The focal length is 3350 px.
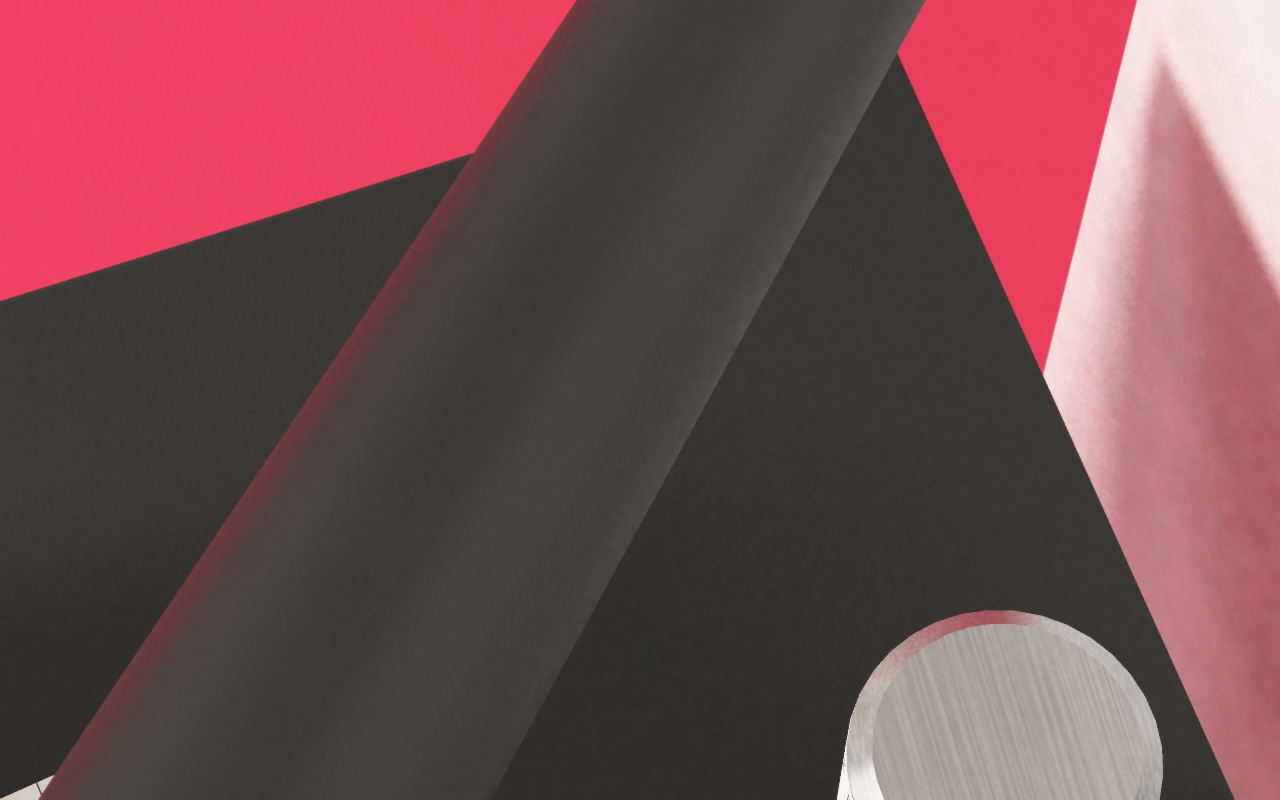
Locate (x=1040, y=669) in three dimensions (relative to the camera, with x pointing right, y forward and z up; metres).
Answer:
(0.067, 0.563, -0.045)

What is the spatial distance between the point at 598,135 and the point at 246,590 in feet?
0.300

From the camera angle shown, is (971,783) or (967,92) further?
(967,92)

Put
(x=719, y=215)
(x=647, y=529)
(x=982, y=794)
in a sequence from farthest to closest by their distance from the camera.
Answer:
(x=647, y=529)
(x=982, y=794)
(x=719, y=215)

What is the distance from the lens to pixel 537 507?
0.404m

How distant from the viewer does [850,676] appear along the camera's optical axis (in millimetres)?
705

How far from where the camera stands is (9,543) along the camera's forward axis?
0.718 metres

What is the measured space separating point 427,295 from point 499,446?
0.029 meters

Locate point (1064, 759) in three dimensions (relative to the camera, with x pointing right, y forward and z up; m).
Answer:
(0.071, 0.556, -0.060)

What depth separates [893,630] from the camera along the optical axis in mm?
709

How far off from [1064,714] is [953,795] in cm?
2.4

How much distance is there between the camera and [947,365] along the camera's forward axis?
73.5 cm

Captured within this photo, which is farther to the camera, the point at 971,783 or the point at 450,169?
the point at 450,169

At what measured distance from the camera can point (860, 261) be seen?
2.447 ft

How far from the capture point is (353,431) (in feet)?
1.331

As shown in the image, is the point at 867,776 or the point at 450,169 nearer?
the point at 867,776

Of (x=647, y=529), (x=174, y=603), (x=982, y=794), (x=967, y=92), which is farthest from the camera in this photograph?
(x=967, y=92)

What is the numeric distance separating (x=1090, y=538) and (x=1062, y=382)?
0.296 m

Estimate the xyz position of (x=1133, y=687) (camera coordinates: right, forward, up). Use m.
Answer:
(0.083, 0.565, -0.048)

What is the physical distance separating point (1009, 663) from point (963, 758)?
1.9 cm

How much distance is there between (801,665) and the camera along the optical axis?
2.316ft

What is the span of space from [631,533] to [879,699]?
146 millimetres

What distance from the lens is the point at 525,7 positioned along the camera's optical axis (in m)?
1.493
